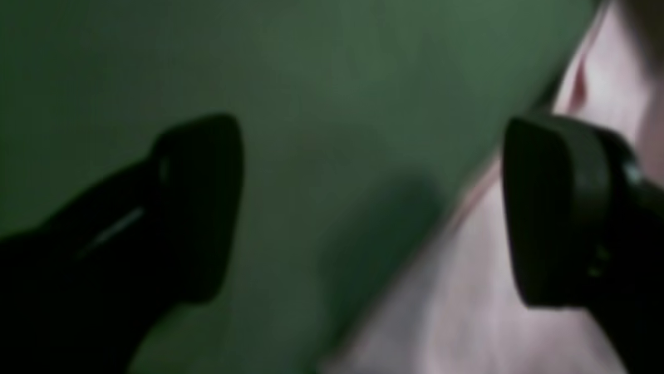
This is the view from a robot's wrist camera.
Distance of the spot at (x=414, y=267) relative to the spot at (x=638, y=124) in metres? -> 0.096
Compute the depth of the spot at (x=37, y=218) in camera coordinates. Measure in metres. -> 0.119
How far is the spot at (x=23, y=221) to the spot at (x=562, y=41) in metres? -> 0.162
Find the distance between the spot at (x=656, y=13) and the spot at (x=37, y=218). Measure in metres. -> 0.200
